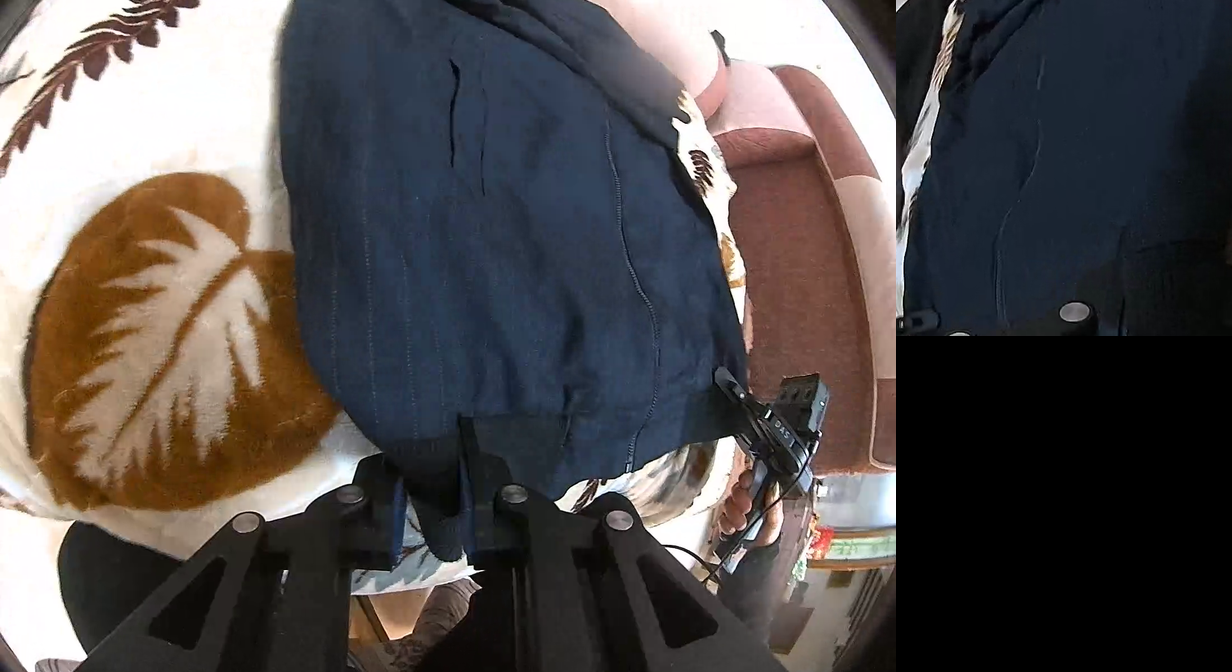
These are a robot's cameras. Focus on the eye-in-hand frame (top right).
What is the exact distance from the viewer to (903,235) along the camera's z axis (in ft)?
1.930

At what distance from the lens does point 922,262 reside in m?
0.369

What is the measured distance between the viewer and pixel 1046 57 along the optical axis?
291 millimetres

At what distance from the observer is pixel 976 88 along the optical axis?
42.7 cm

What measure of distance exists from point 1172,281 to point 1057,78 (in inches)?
7.96

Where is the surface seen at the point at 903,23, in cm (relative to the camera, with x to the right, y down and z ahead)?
(-40.5, -32.8, 82.4)

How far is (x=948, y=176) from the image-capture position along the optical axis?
0.390m

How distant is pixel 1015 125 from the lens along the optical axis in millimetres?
303

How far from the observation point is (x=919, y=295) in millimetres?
354

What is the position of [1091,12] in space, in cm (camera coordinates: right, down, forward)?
(1.6, -10.9, 25.5)

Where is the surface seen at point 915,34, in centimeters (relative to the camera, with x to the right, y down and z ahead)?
(-36.3, -29.3, 81.6)

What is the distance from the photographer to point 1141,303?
8.6 cm

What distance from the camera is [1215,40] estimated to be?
13.5 centimetres
